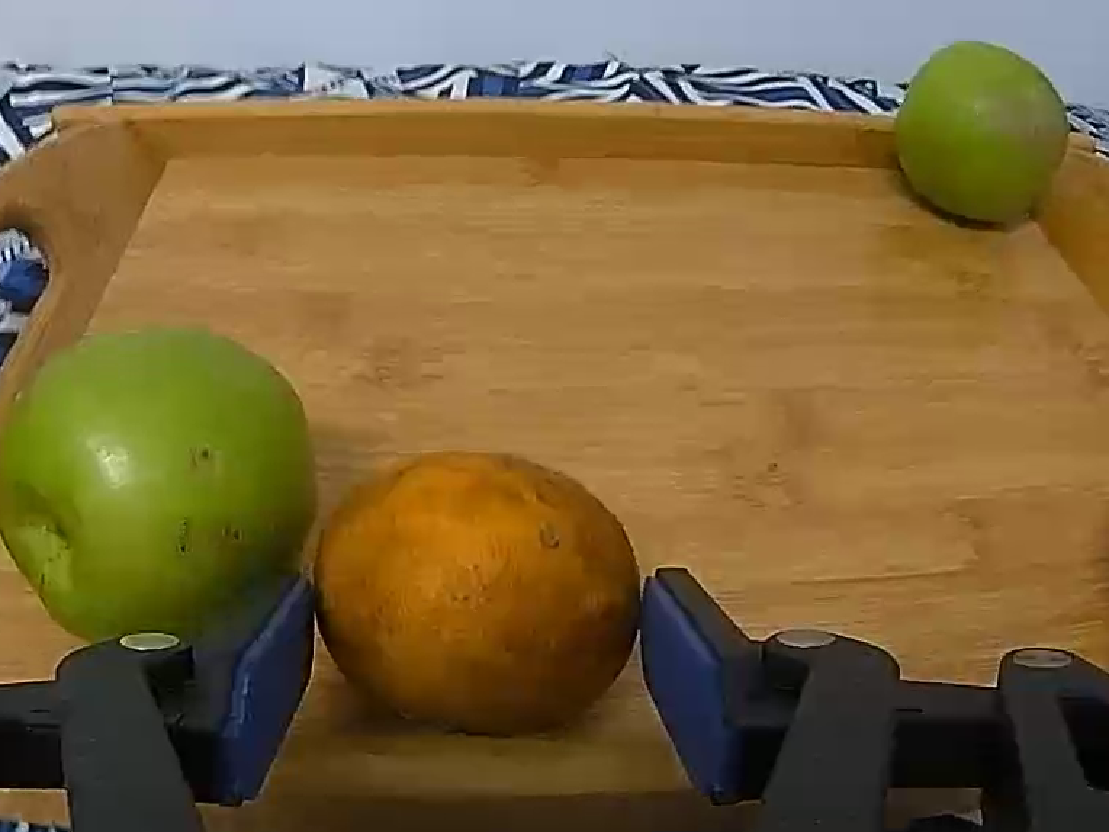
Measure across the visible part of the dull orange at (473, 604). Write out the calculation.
Physical span: about 4.3 cm
Opposite edges: (464, 734), (485, 453)
Span in the image = sqrt((485 - 464)^2 + (734 - 453)^2) = 282 px
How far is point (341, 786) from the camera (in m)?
0.150
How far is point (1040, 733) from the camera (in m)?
0.078
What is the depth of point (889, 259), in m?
0.312
